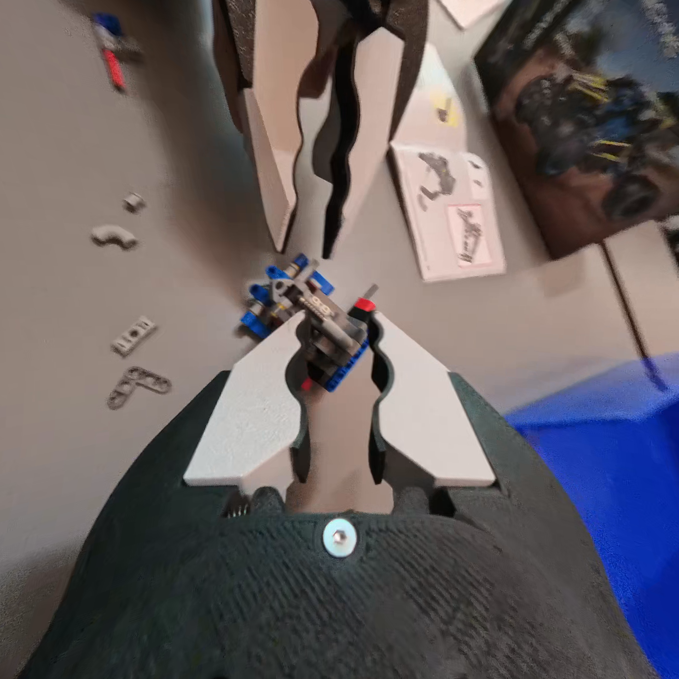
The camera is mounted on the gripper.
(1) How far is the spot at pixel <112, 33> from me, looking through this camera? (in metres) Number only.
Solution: 0.188
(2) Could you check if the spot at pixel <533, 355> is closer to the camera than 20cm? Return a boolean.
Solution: false
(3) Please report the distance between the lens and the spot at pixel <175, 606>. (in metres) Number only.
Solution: 0.042
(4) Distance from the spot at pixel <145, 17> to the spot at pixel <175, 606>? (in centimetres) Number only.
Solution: 33.0
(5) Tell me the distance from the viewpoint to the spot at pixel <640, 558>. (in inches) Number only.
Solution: 10.5
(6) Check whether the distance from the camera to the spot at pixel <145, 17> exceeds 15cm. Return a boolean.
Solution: true
